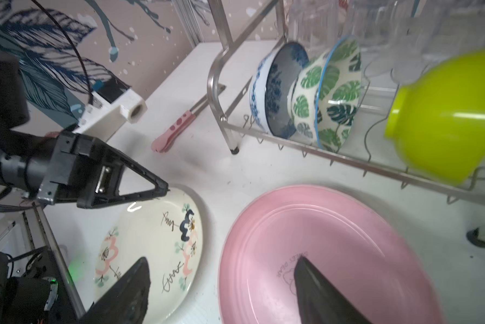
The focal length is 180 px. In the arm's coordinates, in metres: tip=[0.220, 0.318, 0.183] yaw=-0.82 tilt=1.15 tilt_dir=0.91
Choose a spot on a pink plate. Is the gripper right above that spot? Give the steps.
Pink plate: at (309, 220)
Spot straight below the gripper: (268, 292)
Error right in the image ≈ 0.067 m
Error up in the image ≈ 0.074 m
Image right, in the arm's axes = (cos(yaw), sin(yaw)) = (cos(-0.82), sin(-0.82)) = (0.682, -0.731)
Image up, in the arm's axes = (-sin(yaw), cos(yaw)) = (0.731, 0.682)
Move = error right * image right + error up * image up = 0.067 * (0.682, -0.731) + 0.074 * (0.731, 0.682) = (0.100, 0.001) m
Target = tip + move = (0.220, 0.318) + (0.100, 0.001) = (0.320, 0.319) m
Length of the move = sqrt(0.100^2 + 0.001^2) = 0.100 m
Lined up (within 0.02 m)? 0.100 >= 0.02, so no
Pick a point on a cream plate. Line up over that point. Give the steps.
Cream plate: at (157, 228)
Spot straight below the gripper: (268, 292)
Error right in the image ≈ -0.182 m
Error up in the image ≈ 0.094 m
Image right, in the arm's axes = (cos(yaw), sin(yaw)) = (cos(-0.82), sin(-0.82)) = (0.682, -0.731)
Image up, in the arm's axes = (-sin(yaw), cos(yaw)) = (0.731, 0.682)
Move = error right * image right + error up * image up = -0.182 * (0.682, -0.731) + 0.094 * (0.731, 0.682) = (-0.055, 0.197) m
Target = tip + move = (0.220, 0.318) + (-0.055, 0.197) = (0.165, 0.515) m
Length of the move = sqrt((-0.055)^2 + 0.197^2) = 0.205 m
Lined up before the move (within 0.02 m)? 0.205 >= 0.02, so no
